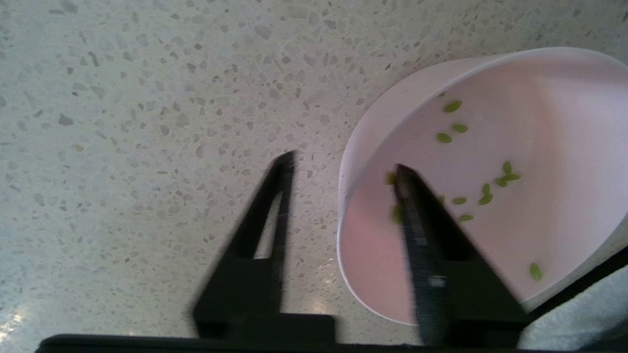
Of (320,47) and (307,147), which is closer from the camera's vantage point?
(320,47)

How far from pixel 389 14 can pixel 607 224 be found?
125mm

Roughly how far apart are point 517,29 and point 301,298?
0.181 metres

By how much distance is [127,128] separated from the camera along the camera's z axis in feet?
0.413

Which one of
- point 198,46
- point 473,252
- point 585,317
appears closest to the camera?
point 473,252

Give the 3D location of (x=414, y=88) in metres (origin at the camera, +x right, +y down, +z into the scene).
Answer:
(0.037, -0.034, 0.121)

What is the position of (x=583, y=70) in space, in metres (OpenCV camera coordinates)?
(0.096, -0.039, 0.115)

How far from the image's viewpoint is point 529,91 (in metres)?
0.140

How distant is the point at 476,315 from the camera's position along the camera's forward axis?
7.1 cm

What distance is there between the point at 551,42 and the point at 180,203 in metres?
0.186

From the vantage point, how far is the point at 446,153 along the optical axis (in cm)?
15.6

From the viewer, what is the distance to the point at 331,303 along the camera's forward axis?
0.679ft

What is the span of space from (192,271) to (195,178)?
57 millimetres

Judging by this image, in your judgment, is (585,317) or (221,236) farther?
(585,317)

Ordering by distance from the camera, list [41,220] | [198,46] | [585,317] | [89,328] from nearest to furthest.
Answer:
[198,46], [41,220], [89,328], [585,317]

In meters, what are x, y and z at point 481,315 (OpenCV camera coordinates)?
(0.037, 0.031, 0.071)

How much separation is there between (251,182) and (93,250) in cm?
8.2

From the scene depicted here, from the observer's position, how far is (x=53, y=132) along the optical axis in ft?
0.398

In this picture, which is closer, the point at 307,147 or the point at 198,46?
the point at 198,46

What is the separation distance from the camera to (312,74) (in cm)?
13.1

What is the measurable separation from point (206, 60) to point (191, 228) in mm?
80

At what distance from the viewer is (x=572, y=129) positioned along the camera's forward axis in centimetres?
13.7

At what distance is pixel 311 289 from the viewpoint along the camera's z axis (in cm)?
19.6
